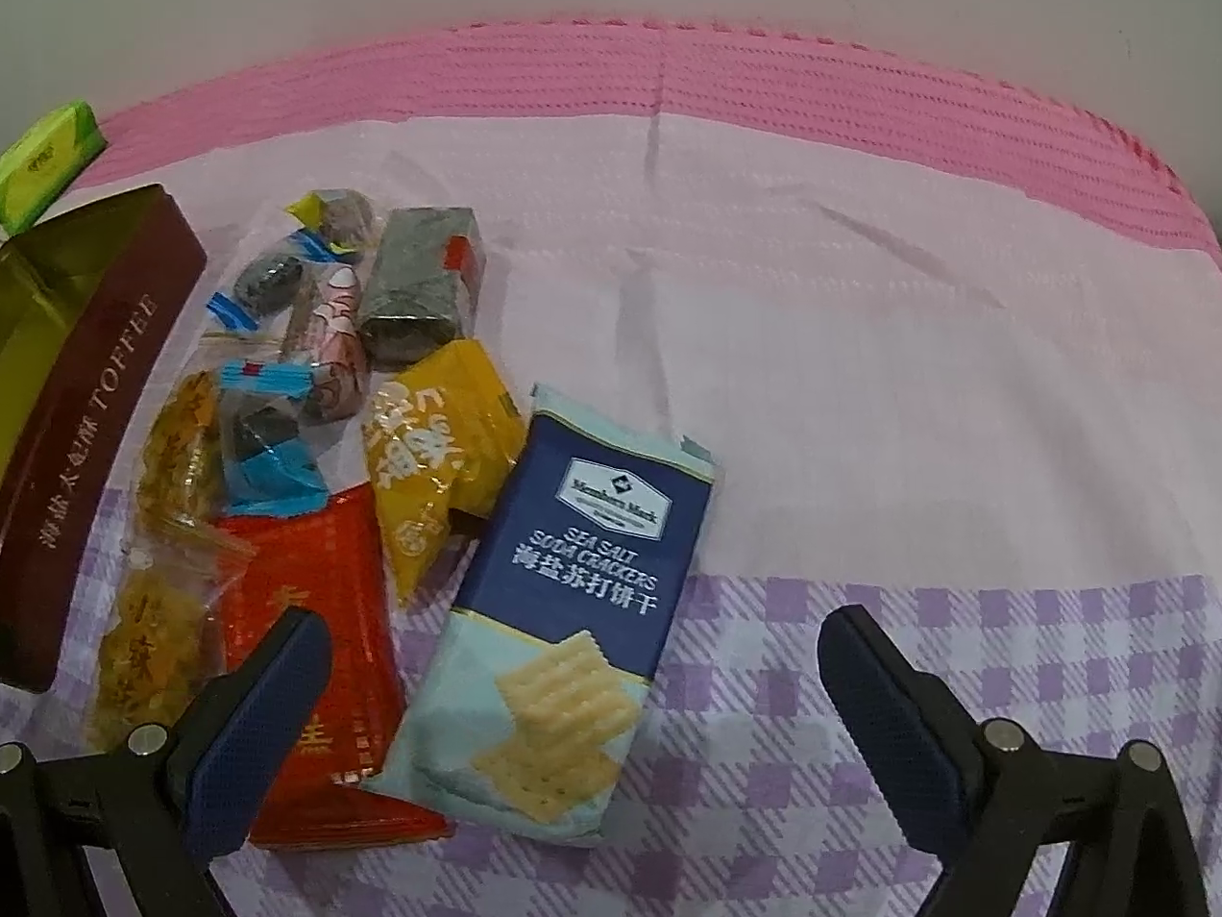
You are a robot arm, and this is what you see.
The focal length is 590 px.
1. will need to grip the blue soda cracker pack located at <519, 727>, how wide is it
5.4 centimetres
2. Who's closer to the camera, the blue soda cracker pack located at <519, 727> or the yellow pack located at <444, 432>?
the blue soda cracker pack
